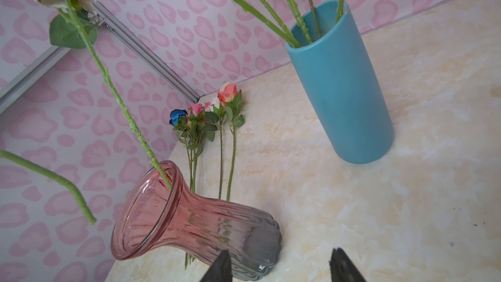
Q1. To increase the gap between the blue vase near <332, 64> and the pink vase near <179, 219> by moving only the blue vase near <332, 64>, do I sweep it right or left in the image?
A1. right

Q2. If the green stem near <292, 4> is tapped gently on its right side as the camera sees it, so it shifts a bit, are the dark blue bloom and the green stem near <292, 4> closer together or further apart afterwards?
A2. closer together

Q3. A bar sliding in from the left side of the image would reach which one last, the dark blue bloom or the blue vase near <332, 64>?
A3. the blue vase

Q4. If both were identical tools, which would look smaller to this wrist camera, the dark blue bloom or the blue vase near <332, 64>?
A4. the dark blue bloom

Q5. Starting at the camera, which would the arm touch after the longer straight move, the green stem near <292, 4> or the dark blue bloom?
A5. the dark blue bloom

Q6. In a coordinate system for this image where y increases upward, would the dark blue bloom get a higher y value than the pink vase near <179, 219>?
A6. yes

